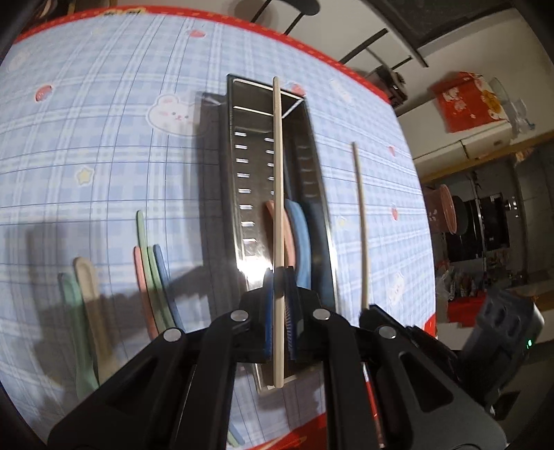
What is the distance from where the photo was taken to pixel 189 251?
16.3 cm

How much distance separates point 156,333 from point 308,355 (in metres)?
0.129

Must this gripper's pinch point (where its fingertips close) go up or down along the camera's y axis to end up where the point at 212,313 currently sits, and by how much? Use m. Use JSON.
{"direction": "down", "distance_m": 0.042}

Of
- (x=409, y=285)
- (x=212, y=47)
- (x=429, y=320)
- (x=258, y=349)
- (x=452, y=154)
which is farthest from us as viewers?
(x=452, y=154)

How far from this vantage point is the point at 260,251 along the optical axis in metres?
0.195

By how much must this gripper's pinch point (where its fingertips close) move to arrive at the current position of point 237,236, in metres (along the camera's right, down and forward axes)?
(-0.027, -0.025, 0.015)

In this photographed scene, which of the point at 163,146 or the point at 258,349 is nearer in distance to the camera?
the point at 258,349

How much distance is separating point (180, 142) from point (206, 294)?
137 millimetres

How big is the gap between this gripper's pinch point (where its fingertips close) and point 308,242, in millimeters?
73

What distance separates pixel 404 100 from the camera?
0.959 m

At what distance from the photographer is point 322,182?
0.201m

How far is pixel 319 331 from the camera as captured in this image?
75 millimetres

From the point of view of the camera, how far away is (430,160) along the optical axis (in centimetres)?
133.9

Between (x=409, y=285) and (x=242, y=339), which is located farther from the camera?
(x=409, y=285)

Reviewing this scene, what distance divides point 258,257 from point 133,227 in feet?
0.370

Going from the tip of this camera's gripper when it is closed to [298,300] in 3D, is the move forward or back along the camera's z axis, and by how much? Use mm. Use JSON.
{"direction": "back", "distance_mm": 39}

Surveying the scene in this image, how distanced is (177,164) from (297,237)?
0.126 metres

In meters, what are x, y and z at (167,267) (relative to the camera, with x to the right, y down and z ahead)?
(-0.087, 0.036, 0.150)

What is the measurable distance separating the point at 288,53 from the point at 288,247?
1.130 feet

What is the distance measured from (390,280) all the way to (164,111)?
38.7 centimetres

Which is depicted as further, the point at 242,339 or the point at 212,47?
the point at 212,47

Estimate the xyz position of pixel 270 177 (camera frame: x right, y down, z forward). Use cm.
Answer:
(-0.6, -4.7, 21.9)

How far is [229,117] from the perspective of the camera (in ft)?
0.523

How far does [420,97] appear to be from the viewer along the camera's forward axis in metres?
1.375

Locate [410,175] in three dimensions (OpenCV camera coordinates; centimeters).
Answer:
(32.9, -11.5, 44.4)

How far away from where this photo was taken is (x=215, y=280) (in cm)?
16.9

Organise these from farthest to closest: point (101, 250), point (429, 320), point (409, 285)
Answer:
point (429, 320) → point (409, 285) → point (101, 250)
